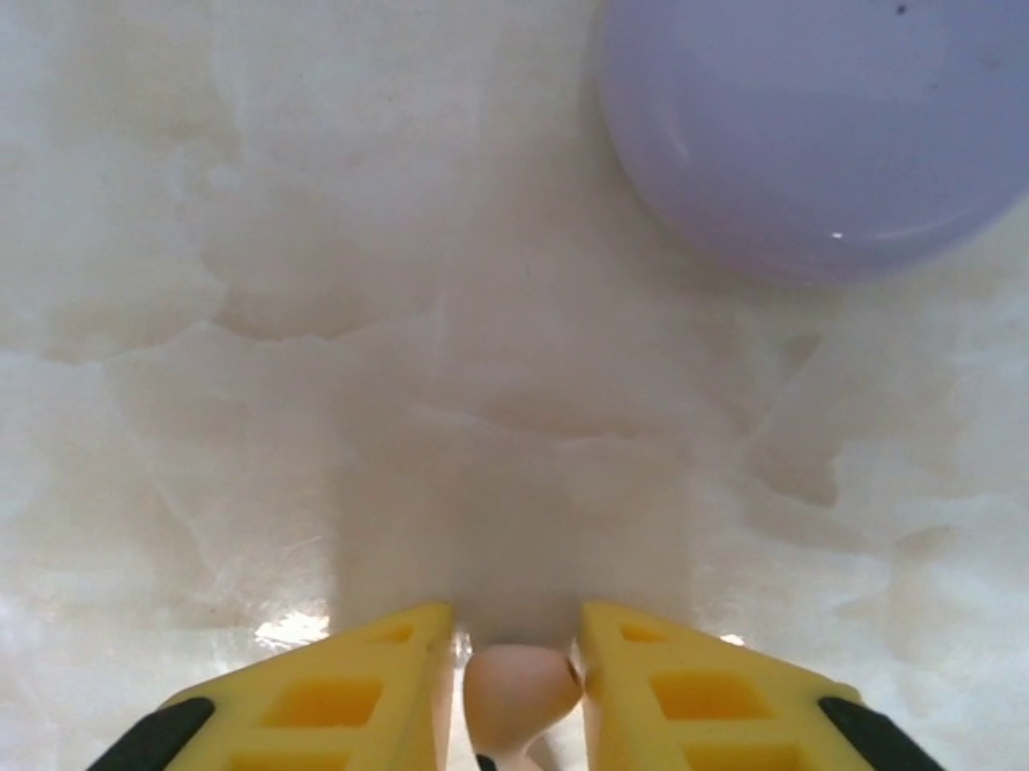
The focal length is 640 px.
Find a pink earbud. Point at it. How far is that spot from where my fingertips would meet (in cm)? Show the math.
Where the fingertips would meet: pixel (519, 631), depth ≈ 9.3 cm
Pink earbud: pixel (518, 691), depth ≈ 8.5 cm
Forward = object depth − fingertip depth = 8.5 − 9.3 = -0.8 cm
Right of the fingertips ≈ 0.0 cm
Down from the fingertips ≈ 0.5 cm
Straight-line distance = √(forward² + right² + down²) = √((-0.8)² + 0.0² + 0.5²) = 0.9 cm
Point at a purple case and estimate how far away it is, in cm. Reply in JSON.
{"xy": [804, 129], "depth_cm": 5.9}
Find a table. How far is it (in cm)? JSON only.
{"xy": [241, 322], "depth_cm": 8.1}
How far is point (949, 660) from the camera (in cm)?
9.5
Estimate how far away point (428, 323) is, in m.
0.082
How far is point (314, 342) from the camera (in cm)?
8.2
